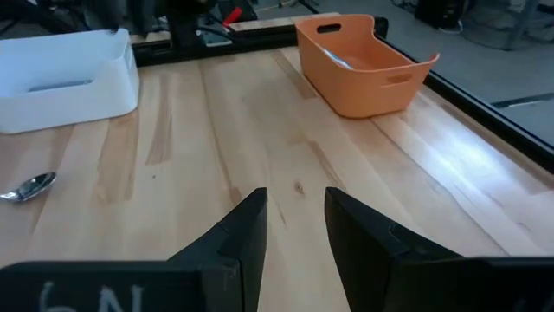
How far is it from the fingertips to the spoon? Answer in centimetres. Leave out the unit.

32.3

